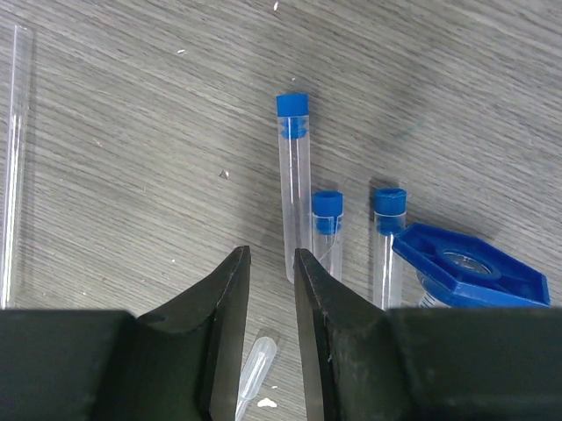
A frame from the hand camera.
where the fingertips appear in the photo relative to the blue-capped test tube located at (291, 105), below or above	below
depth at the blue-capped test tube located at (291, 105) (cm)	13.5
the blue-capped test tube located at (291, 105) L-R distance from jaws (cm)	0.8 to the right
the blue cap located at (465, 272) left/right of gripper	right
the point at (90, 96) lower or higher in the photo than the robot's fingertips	higher
